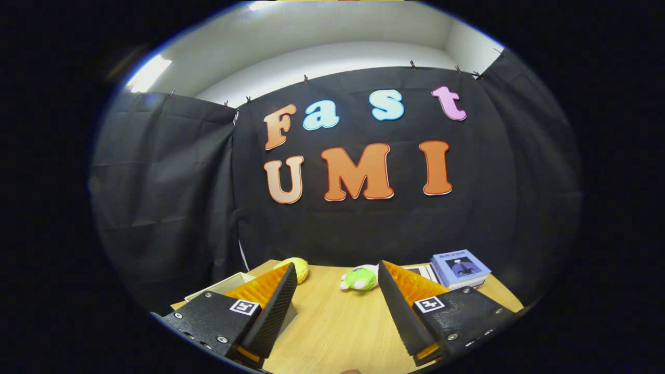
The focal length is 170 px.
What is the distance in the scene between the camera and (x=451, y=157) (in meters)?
0.694

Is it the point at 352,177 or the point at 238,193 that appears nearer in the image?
the point at 352,177

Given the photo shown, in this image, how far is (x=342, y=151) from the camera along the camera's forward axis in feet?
2.878

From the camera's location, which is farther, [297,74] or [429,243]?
[297,74]

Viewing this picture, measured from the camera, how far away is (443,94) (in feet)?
2.188

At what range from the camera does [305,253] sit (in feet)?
3.151

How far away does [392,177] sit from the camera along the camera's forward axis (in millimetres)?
799

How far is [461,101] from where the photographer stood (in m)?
0.633

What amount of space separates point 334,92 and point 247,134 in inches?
28.98

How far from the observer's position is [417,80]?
0.713 m

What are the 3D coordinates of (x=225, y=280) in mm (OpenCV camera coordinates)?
(-334, 297, 359)

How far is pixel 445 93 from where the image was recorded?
662 millimetres

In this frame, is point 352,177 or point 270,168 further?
point 270,168

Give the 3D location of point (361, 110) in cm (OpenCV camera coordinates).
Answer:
(13.5, -53.0, 84.1)

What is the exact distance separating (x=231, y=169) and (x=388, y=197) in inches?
44.37

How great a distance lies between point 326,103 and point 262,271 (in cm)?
115.1

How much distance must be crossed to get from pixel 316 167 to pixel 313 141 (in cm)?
17.8

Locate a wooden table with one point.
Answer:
[332,322]
